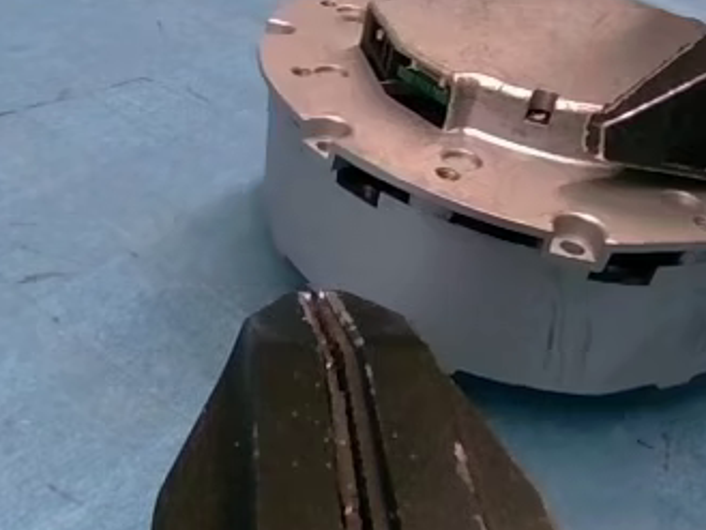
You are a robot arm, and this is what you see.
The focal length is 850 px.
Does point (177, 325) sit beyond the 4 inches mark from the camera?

yes

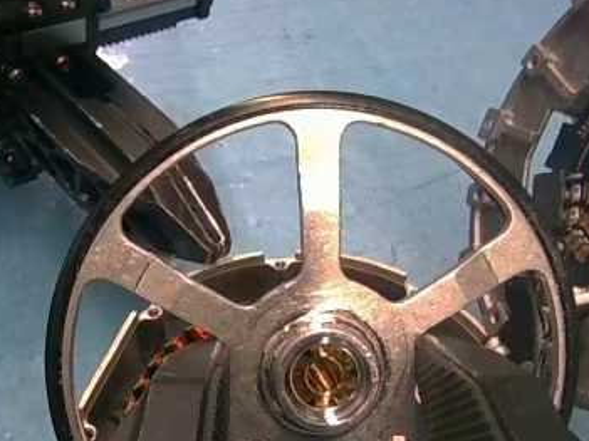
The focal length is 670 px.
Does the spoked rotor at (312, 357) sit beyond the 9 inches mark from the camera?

no

